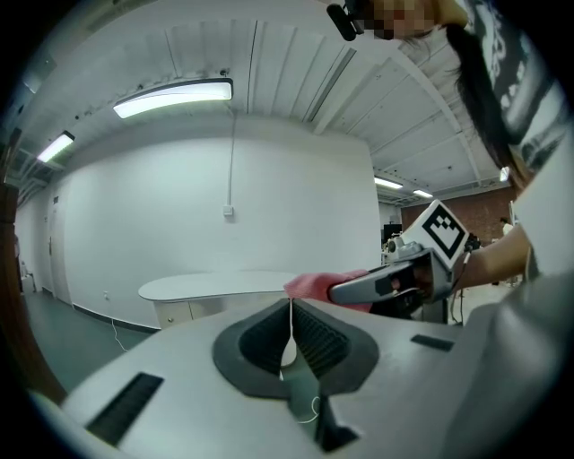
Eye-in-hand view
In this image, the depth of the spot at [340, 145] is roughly 164 cm.
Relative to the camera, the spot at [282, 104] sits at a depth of 127 cm.
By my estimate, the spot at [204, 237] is 119 cm from the camera.
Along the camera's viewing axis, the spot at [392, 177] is 288 cm out.
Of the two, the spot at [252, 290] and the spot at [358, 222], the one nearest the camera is the spot at [252, 290].
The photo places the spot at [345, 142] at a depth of 168 cm.
